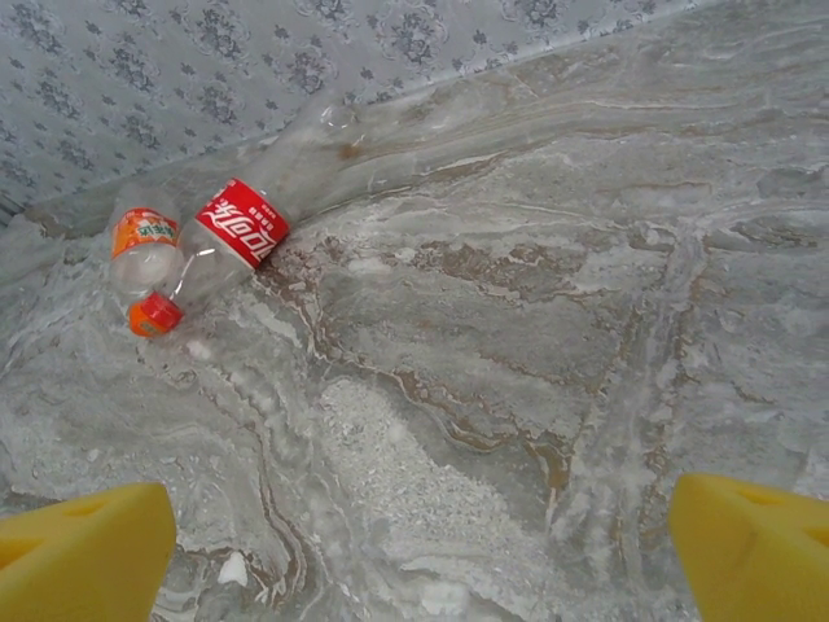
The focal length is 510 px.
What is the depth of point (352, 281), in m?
0.383
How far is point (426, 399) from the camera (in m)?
0.309
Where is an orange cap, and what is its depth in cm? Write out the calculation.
Position in the image: (153, 316)
Opposite edges: (138, 302), (167, 331)
Apparent size = sqrt((167 - 138)**2 + (331 - 302)**2) = 41 px
Actual size ~ 3.1 cm
Distance from the camera = focal length * actual size / apparent size = 510 * 3.1 / 41 = 38.6 cm
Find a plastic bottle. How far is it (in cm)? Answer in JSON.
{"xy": [240, 226], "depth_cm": 39.1}
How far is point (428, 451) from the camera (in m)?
0.292
